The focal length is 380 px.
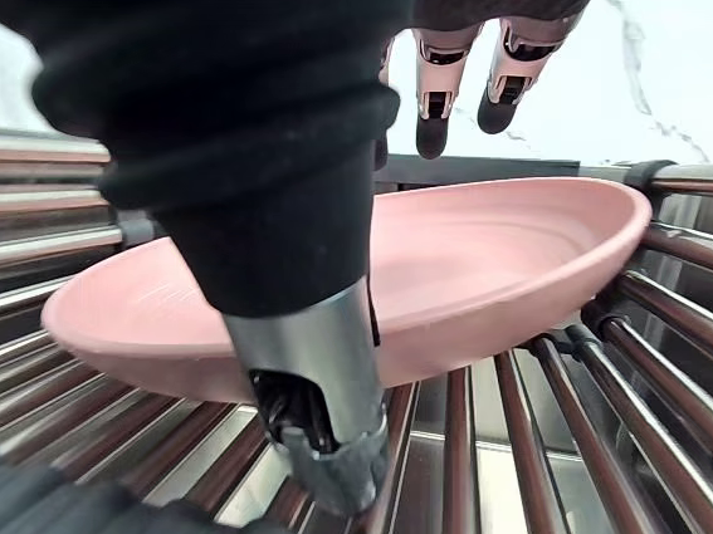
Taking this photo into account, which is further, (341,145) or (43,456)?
(43,456)

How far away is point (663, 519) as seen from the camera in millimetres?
85

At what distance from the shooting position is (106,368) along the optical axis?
9.9 cm

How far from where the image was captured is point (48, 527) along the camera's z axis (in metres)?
0.074

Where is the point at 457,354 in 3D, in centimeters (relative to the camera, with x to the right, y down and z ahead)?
(2.2, 2.0, 8.5)

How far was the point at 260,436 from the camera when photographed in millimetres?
122

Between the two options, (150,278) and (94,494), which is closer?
(94,494)

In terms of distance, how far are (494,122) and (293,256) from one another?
158mm

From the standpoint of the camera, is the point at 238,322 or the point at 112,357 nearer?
the point at 238,322

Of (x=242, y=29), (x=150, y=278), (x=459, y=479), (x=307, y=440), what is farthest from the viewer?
(x=150, y=278)

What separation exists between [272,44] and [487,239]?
181 millimetres

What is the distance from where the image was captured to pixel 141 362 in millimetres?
89

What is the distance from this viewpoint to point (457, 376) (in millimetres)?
134

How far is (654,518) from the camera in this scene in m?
0.083

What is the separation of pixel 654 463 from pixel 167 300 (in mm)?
190

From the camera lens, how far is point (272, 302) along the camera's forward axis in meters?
0.058

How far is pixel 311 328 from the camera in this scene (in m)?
0.061

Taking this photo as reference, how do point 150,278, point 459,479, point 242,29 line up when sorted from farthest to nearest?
1. point 150,278
2. point 459,479
3. point 242,29

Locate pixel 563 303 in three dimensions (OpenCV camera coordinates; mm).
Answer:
(47, 8, 87)

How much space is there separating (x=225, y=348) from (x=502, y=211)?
18.2 centimetres

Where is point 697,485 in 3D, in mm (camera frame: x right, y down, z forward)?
(73, 47, 80)

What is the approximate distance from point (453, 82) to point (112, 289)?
0.569 feet

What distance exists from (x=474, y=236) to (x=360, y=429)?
165 millimetres
